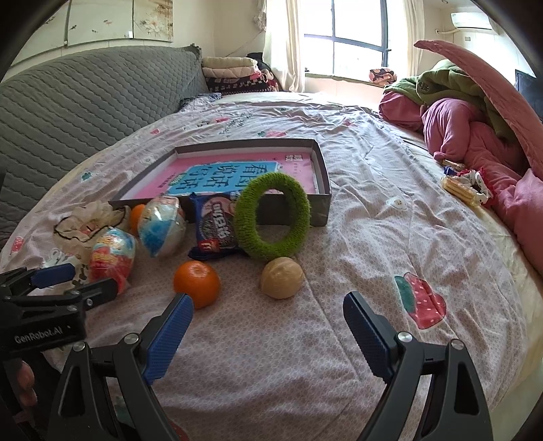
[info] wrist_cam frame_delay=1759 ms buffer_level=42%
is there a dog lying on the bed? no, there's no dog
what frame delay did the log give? 1759 ms
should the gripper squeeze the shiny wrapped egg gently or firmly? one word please gently
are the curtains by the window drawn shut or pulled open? they're pulled open, so the window is showing.
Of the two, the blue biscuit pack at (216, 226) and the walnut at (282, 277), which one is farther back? blue biscuit pack
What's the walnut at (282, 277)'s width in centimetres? 3.3
